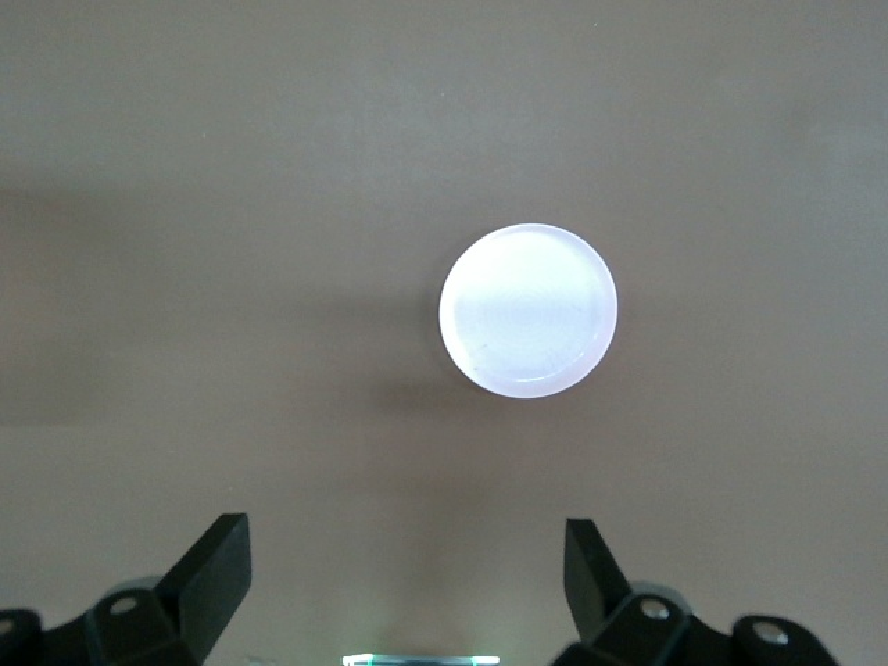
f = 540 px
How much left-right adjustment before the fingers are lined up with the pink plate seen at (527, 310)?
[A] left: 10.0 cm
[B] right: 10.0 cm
[B] right: 10.0 cm
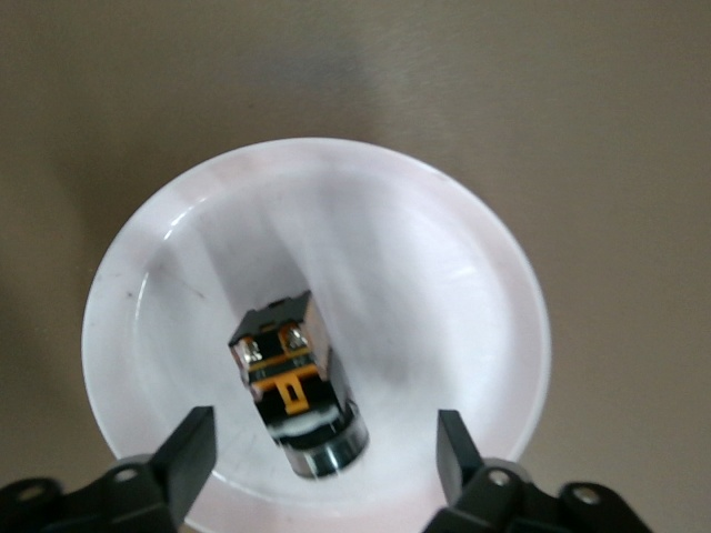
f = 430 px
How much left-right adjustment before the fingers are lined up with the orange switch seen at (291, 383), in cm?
Left: 1.3 cm.
